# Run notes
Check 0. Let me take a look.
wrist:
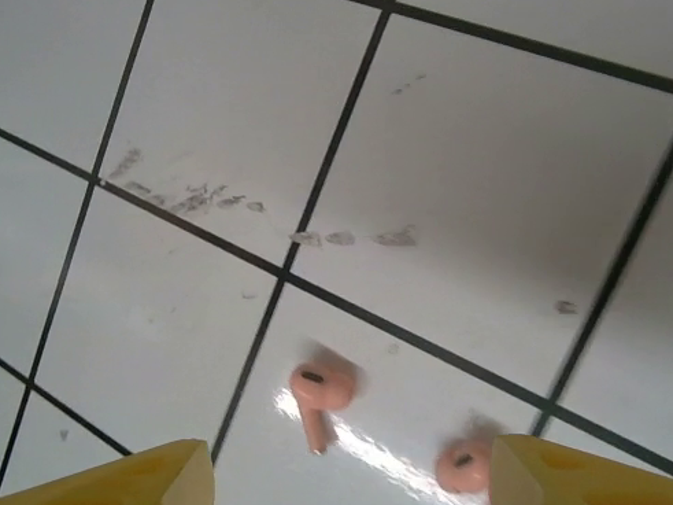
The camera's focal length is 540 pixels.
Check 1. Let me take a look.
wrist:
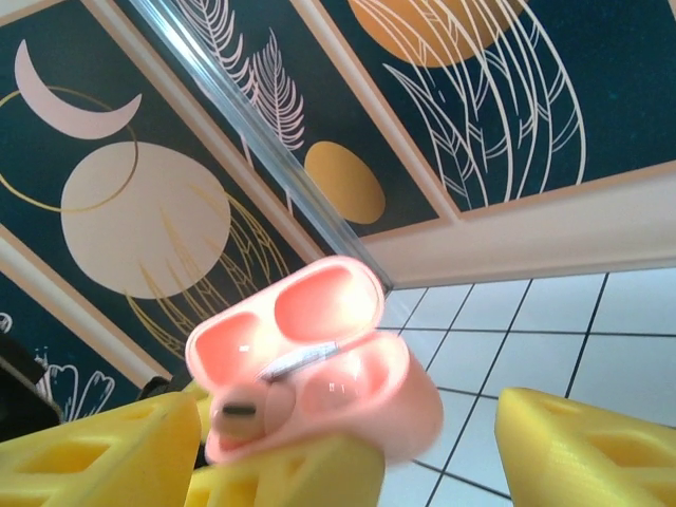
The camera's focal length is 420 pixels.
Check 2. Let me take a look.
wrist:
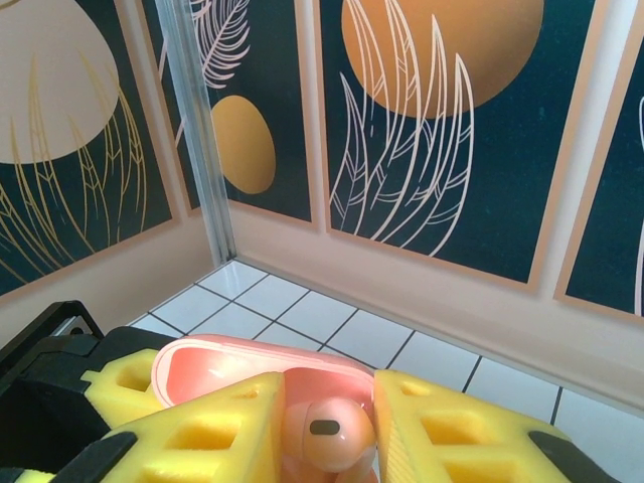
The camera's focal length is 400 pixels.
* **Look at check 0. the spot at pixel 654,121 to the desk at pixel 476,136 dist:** 5.1 centimetres
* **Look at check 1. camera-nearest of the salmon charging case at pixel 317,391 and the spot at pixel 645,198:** the salmon charging case at pixel 317,391
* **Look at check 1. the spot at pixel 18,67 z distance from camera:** 58.6 centimetres
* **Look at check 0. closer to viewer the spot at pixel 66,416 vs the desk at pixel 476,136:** the desk at pixel 476,136
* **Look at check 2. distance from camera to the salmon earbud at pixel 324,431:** 8.4 centimetres
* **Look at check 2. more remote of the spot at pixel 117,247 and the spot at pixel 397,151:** the spot at pixel 117,247
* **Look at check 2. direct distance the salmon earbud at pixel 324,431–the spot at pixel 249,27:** 63.6 centimetres
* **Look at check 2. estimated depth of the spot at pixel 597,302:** 46.4 centimetres
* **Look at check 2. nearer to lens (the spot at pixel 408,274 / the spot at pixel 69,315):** the spot at pixel 69,315
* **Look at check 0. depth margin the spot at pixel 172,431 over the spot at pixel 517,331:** 4.9 centimetres
